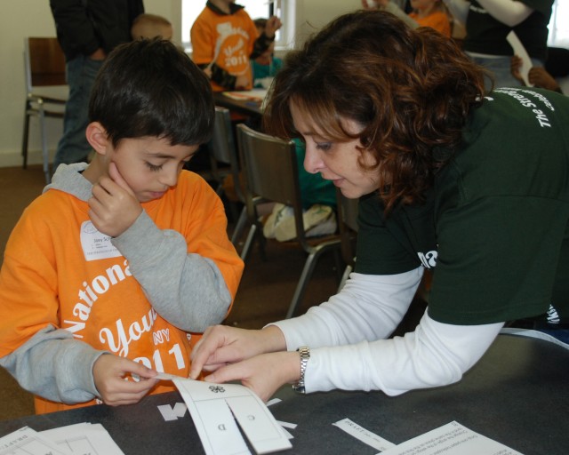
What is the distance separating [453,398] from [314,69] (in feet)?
1.77

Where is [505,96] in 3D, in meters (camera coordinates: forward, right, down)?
(1.10, 0.35, -0.21)

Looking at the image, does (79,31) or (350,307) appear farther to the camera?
(79,31)

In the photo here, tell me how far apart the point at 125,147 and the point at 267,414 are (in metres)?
0.55

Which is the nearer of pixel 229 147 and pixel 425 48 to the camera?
pixel 425 48

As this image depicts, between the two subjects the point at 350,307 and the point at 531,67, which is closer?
the point at 350,307

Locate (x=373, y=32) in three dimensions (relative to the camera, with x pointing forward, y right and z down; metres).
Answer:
(1.03, 0.13, -0.29)

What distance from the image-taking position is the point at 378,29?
1039 mm

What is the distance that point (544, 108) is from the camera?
1.07 m

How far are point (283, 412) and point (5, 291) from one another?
497 mm

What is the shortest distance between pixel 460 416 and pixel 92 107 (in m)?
0.81

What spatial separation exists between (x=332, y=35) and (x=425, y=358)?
505 mm

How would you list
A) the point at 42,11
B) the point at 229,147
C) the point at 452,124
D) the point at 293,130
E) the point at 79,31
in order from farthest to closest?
the point at 42,11
the point at 79,31
the point at 229,147
the point at 293,130
the point at 452,124

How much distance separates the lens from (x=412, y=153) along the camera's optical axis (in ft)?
3.39

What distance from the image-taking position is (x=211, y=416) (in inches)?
35.3

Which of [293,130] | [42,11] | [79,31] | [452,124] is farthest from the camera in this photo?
[42,11]

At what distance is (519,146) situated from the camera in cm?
98

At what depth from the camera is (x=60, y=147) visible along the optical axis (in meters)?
4.38

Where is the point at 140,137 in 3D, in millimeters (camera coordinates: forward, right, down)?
(1213, -251, -157)

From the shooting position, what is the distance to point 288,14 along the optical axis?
6.64 meters

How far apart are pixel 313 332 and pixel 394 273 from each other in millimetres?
188

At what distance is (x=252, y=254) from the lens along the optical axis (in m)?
3.94

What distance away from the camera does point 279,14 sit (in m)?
6.62
